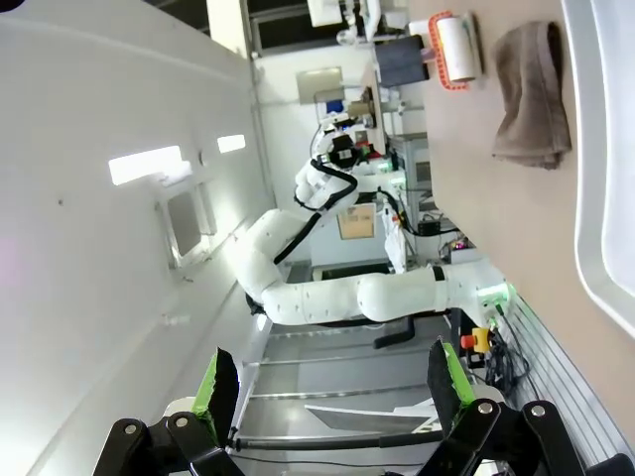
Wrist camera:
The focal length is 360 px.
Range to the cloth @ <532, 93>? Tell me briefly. Estimated at 0.32 m.
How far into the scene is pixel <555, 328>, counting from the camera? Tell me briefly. I'd estimate 0.38 m.
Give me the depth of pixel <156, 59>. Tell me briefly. That's 2.80 m.
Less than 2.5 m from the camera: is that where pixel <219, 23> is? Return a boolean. False
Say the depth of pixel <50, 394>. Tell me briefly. It's roughly 1.39 m from the lens.
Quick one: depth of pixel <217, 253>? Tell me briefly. Estimated at 3.74 m.
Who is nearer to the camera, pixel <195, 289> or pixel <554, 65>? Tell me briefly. Pixel <554, 65> sits closer.
